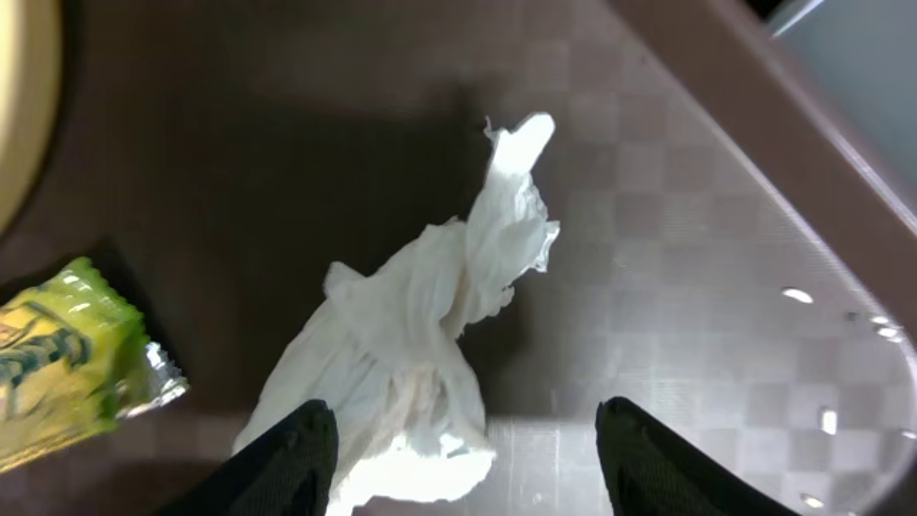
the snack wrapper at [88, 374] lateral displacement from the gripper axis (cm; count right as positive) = -9.8
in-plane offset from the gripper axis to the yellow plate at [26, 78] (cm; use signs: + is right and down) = (-10.4, -6.2)
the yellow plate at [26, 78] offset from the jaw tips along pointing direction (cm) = 4.8
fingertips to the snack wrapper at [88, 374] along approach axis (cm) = 2.5
